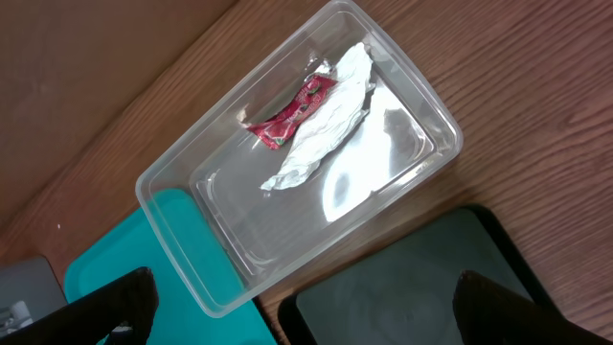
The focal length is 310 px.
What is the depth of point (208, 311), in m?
0.35
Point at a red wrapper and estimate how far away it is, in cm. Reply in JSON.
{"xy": [275, 130], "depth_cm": 38.8}
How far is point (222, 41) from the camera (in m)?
0.45
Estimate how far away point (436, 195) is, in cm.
36.4
